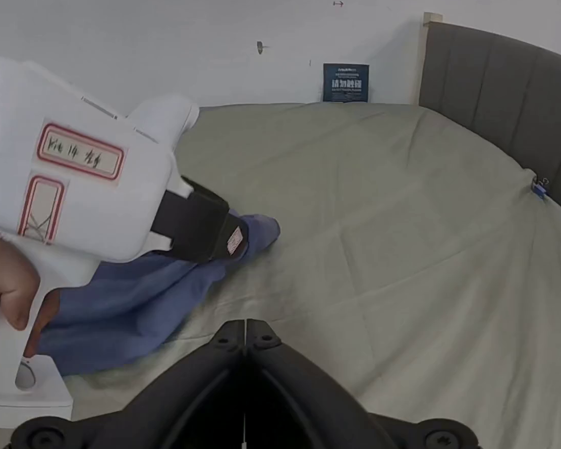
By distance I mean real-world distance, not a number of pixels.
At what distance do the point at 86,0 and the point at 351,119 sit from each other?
37.51 inches

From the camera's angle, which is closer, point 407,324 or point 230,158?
point 407,324

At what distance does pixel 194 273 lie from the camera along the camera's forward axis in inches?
11.46

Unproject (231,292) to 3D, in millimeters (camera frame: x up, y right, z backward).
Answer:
(-79, -55, -328)

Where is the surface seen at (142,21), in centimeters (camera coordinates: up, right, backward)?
(65.9, -43.5, -70.5)

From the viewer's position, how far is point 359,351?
27.5cm

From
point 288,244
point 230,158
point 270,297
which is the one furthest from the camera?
point 230,158

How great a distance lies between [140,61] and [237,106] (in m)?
0.378

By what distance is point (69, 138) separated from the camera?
88 mm

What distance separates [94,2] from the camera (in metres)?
0.619

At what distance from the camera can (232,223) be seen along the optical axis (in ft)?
0.696

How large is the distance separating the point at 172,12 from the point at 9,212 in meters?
0.952

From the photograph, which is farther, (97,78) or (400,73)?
(400,73)

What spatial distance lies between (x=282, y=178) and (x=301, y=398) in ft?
1.508

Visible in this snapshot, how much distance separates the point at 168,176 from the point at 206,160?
1.495 ft

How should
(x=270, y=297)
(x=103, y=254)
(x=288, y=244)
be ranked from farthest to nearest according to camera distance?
(x=288, y=244) > (x=270, y=297) > (x=103, y=254)

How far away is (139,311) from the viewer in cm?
26.8

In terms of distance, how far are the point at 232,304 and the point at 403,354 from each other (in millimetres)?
193

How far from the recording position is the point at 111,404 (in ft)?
0.700

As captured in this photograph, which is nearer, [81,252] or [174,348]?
[81,252]

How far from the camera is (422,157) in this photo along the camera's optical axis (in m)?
0.564

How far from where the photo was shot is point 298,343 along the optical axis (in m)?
0.283

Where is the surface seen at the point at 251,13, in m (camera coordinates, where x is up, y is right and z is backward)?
(0.673, -0.075, -0.759)
